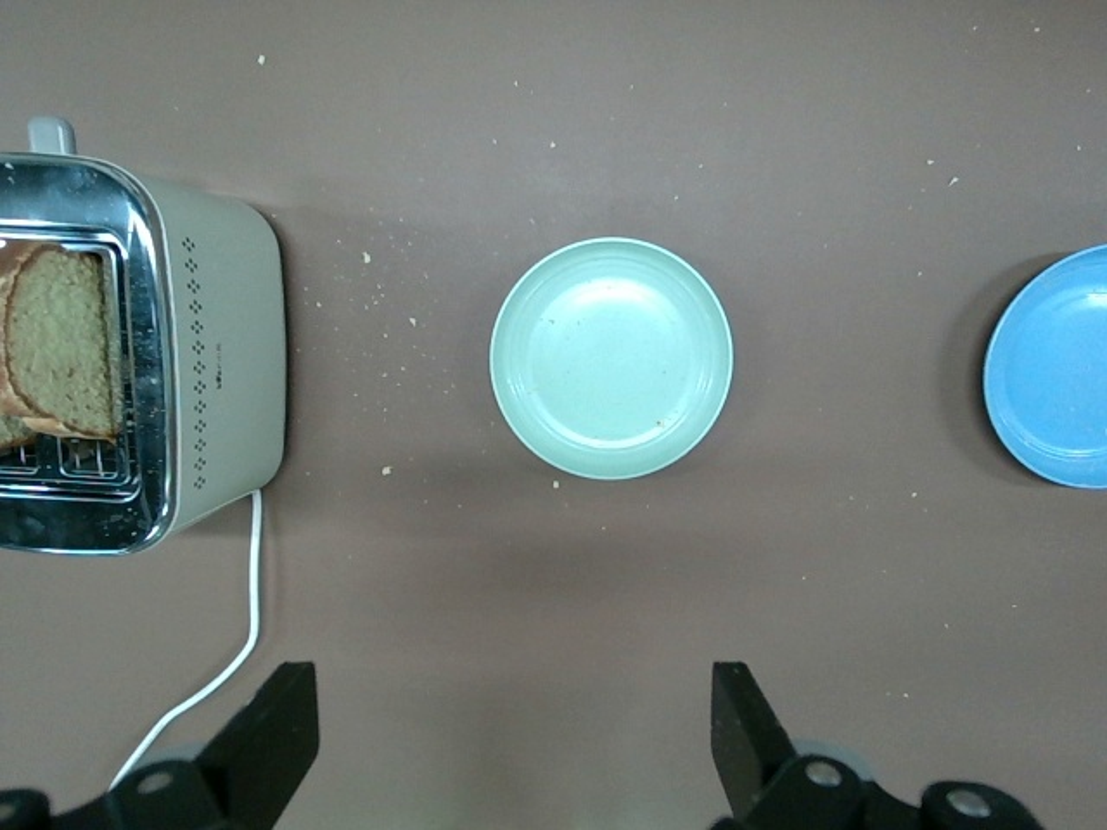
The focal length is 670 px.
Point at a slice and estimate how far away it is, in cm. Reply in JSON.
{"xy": [59, 384], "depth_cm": 37.7}
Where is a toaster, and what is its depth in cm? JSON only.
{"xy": [194, 293], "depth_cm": 43.0}
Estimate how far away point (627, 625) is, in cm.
61.0
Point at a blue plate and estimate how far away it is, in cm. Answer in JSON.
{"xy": [1047, 353], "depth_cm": 54.0}
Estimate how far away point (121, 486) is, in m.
0.419
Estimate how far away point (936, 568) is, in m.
0.589
